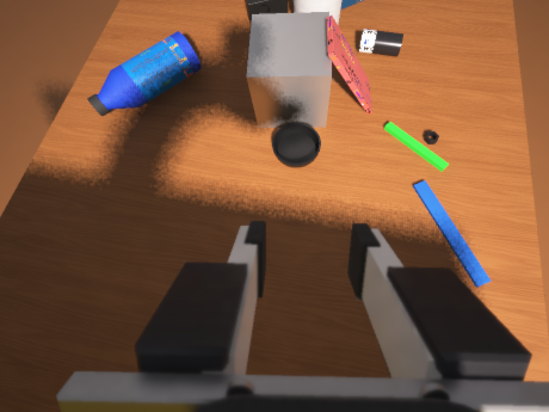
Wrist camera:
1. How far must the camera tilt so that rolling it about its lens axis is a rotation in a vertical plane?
70 deg
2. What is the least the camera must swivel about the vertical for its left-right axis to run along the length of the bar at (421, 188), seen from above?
68 deg
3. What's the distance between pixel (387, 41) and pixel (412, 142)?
6.6 in
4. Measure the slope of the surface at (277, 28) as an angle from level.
0 deg
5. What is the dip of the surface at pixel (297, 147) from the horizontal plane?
0 deg
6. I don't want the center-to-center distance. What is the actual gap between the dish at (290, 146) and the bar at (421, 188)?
5.2 in
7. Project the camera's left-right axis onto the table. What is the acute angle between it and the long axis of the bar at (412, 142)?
46 deg
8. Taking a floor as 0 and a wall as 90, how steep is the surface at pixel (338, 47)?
57 deg
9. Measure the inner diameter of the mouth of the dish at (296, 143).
2.4 in
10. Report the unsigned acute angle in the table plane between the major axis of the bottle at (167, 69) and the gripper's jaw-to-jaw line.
40 deg
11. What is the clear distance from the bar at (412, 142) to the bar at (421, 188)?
1.1 in
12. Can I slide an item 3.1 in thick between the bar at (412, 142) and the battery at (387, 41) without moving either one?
yes
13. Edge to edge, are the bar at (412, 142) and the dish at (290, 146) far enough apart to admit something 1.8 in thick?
yes
